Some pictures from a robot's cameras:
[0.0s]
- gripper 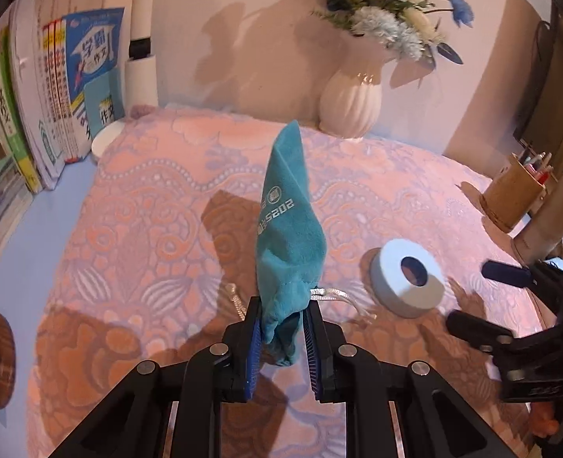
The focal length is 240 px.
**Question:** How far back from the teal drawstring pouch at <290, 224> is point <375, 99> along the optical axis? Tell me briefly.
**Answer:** About 0.177 m.

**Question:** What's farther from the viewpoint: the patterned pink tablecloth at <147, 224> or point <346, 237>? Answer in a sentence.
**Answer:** That's point <346, 237>.

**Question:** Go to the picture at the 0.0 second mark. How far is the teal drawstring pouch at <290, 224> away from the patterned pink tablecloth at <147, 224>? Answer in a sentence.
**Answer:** It's about 0.120 m.

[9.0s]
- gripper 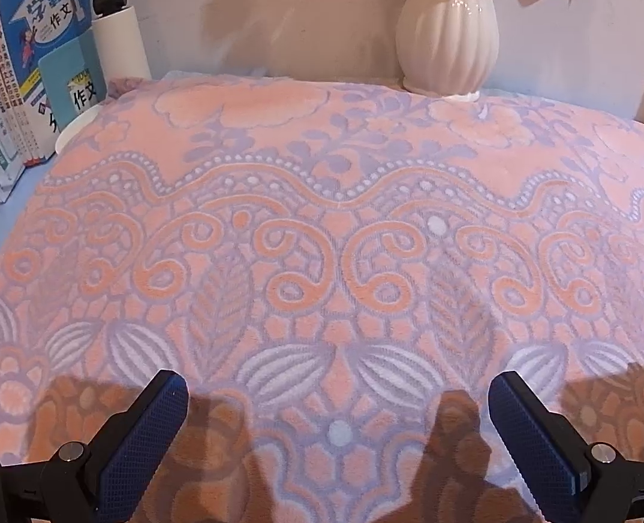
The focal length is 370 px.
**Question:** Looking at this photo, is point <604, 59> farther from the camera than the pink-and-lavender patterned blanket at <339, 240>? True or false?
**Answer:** True.

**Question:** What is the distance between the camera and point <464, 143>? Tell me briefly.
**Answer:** 0.234 m from the camera.

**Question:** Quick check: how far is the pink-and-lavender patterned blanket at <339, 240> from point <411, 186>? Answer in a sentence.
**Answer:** It comes to 0.060 m.

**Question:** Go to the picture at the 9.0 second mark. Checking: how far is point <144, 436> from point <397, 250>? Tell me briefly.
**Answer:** Around 0.131 m.

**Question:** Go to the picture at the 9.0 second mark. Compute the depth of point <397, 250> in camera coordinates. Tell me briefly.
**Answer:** Roughly 0.170 m.

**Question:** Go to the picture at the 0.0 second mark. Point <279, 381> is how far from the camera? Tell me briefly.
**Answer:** Maybe 0.117 m.

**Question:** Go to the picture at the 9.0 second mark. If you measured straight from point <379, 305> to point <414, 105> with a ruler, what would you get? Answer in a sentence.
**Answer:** The distance is about 0.196 m.

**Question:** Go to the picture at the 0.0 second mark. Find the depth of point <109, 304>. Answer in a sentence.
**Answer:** Point <109, 304> sits about 0.119 m away.

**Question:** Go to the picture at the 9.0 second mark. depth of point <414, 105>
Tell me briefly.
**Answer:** Close to 0.272 m.

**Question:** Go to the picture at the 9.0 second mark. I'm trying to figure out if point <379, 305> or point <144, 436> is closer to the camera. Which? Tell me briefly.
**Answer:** point <144, 436>

